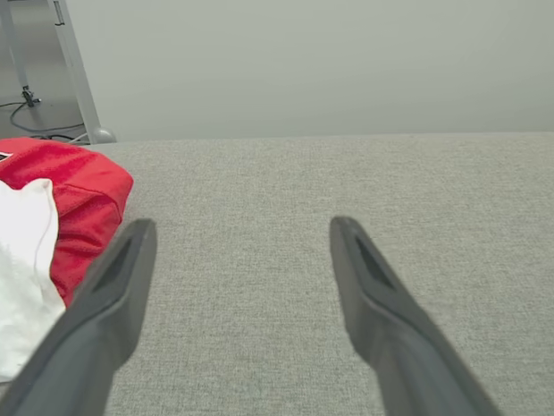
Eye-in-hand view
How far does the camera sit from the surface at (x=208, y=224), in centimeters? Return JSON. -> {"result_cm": 32.4}
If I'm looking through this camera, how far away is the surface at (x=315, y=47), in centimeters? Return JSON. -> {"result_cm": 59.4}
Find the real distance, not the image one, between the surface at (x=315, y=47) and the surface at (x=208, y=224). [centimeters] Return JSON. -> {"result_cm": 36.8}
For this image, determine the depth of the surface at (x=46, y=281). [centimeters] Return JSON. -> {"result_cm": 21.8}
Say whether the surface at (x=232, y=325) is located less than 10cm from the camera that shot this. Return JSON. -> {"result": false}
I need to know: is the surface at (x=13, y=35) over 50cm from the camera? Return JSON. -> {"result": true}
